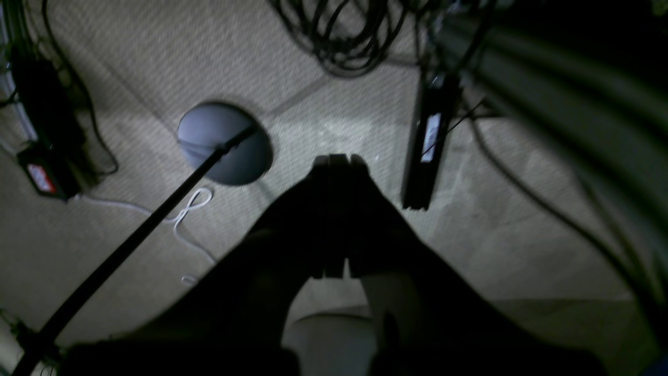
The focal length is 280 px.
Give the depth of point column 156, row 105 relative to the camera. Tell me briefly.
Close to 81.9 cm.
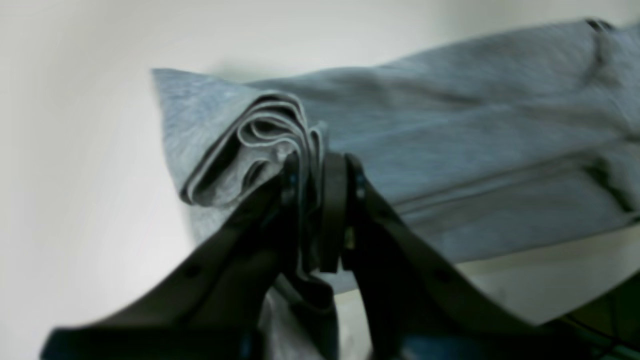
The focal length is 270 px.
Give the depth of point column 94, row 134 relative to the camera. Tell me briefly.
Close to 17.4 cm.
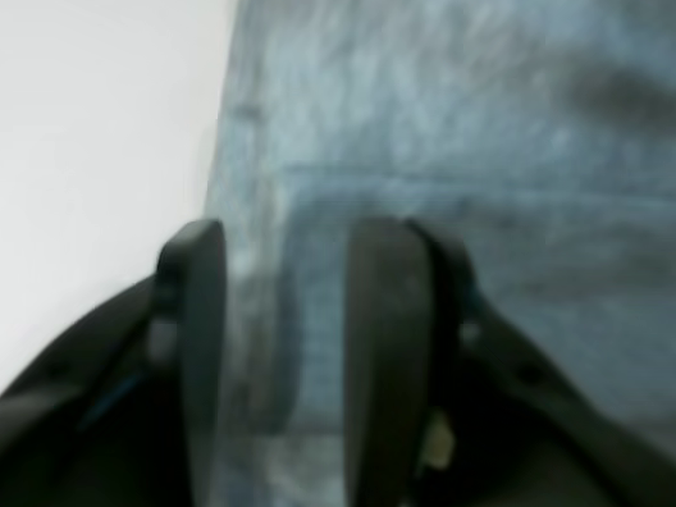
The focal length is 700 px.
Give the depth of point column 99, row 106 relative to the camera. Tell me briefly.
Close to 15.3 cm.
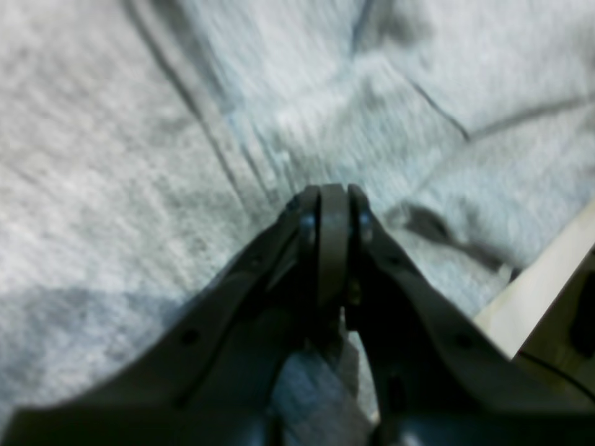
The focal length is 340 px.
Give the depth of point column 390, row 17 relative to the camera. Tell me briefly.
Close to 11.8 cm.
